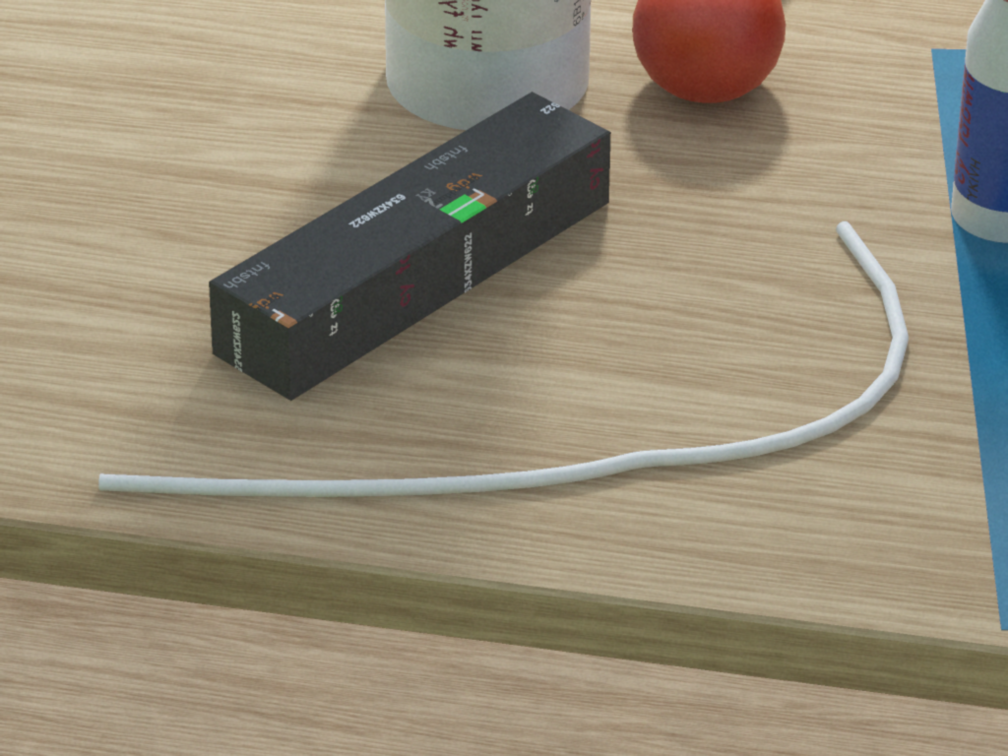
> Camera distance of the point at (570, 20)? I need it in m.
1.60
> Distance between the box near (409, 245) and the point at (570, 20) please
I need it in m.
0.17
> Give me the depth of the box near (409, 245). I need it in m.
1.49
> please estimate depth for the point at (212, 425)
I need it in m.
1.46
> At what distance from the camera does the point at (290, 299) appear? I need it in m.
1.46
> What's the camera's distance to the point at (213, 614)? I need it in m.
2.70
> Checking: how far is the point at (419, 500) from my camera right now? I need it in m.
1.42
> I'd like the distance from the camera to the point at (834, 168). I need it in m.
1.60
